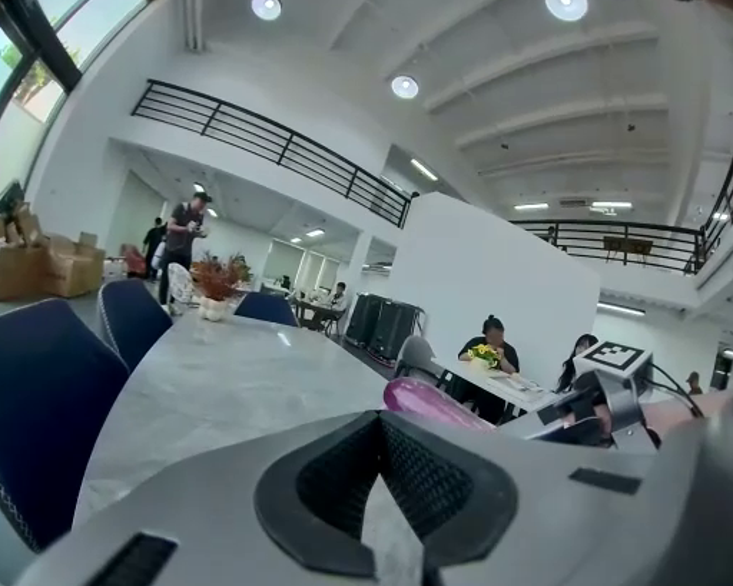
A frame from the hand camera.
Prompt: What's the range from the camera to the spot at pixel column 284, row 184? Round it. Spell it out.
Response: three hundred seventy-five centimetres

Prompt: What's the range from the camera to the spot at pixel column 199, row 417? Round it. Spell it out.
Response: twenty-seven centimetres

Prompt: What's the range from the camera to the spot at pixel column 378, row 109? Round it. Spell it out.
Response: four hundred forty-nine centimetres

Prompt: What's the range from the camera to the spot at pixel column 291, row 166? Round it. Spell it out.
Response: three hundred ninety-five centimetres

